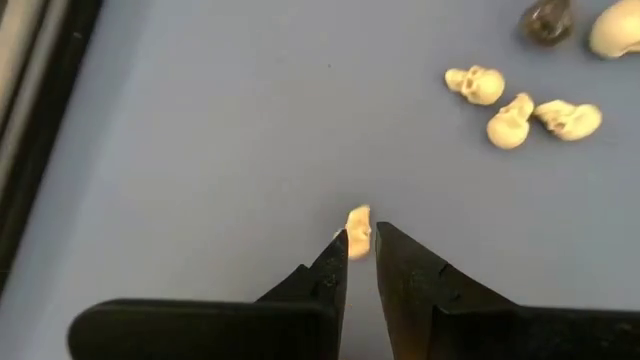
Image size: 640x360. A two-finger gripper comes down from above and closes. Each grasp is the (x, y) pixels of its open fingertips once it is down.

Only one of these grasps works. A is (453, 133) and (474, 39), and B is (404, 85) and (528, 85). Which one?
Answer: A

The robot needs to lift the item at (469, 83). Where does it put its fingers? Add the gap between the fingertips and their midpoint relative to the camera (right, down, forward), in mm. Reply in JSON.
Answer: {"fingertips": [[461, 117], [472, 58]], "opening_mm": 28, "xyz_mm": [66, -44, 148]}

